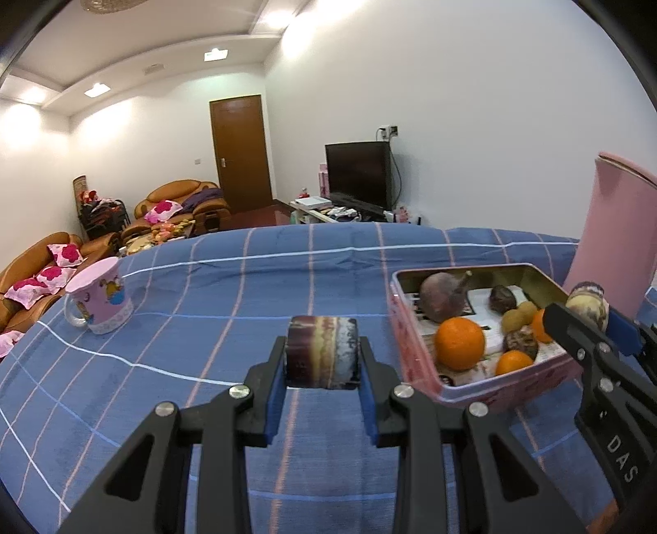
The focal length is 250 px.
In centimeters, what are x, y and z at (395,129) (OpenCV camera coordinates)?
(48.4, -98.4, 137.1)

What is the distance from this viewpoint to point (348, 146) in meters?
1.638

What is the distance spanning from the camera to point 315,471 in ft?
0.413

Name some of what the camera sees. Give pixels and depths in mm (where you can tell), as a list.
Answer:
- pink mug [100,296]
- blue checked cloth [214,288]: 317 mm

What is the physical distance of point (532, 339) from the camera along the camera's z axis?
16.3 cm

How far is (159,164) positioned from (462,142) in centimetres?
412.1

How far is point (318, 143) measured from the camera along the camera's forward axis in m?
2.351

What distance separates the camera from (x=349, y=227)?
1.078ft

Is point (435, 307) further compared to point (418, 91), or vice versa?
point (418, 91)

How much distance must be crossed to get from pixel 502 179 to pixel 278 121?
341.8 cm

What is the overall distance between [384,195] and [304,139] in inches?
67.00

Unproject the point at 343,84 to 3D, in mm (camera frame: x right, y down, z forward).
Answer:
(185, -1657, 1646)

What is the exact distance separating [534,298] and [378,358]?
0.229 m

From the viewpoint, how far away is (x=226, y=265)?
0.326 metres

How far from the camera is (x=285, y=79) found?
2.576 m

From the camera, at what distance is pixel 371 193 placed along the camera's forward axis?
1598 millimetres

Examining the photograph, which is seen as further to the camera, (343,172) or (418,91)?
(343,172)

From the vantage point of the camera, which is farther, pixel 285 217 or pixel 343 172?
pixel 285 217
